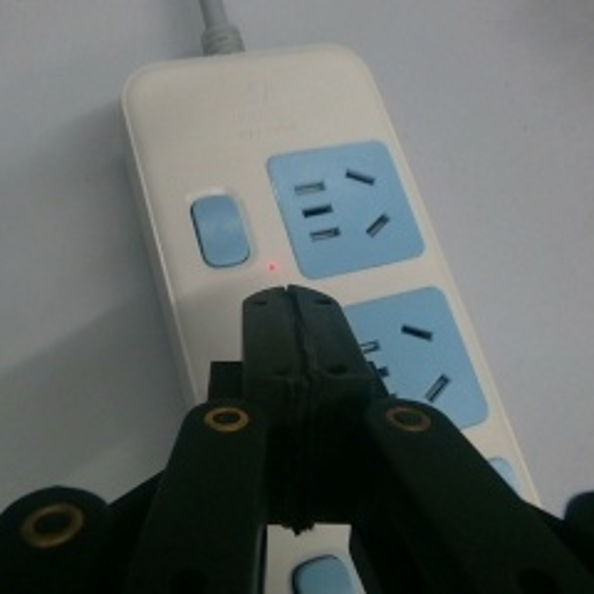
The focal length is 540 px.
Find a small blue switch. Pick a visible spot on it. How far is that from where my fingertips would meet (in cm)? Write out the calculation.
Where the fingertips would meet: at (283, 333), depth ≈ 11.4 cm
Small blue switch: at (214, 211), depth ≈ 12.9 cm
Ahead = object depth - fingertip depth = 12.9 - 11.4 = 1.5 cm
Right of the fingertips ≈ -1.5 cm
Down from the fingertips ≈ -2.8 cm
Distance = √(ahead² + right² + down²) = √(1.5² + (-1.5)² + (-2.8)²) = 3.5 cm
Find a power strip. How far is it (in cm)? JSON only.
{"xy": [283, 204], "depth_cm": 13.2}
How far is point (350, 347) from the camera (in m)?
0.08
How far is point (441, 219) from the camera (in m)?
0.17
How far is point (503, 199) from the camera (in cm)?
18.0
